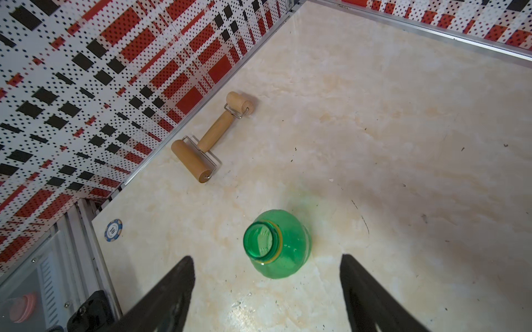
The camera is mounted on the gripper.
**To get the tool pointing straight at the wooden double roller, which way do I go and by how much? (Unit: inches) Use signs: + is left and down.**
[2, -1]

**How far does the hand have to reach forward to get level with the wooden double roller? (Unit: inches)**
12

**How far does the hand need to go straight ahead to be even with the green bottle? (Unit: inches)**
2

